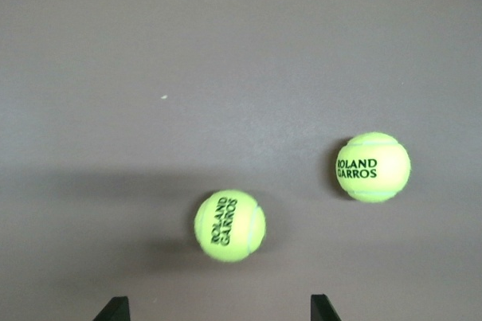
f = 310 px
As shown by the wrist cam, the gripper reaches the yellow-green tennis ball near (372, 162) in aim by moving up.
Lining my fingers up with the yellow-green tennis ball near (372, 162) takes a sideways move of 13.1cm right.
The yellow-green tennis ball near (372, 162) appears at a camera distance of 27.7cm.
